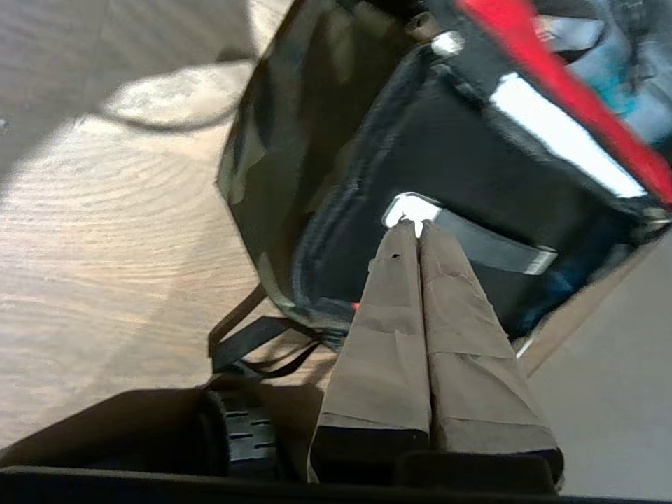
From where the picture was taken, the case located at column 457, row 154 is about 27.7 centimetres away.
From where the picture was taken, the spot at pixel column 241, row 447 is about 48.5 centimetres away.
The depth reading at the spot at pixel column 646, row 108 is 51.2 centimetres.
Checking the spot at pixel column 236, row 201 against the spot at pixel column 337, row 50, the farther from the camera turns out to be the spot at pixel column 236, row 201.
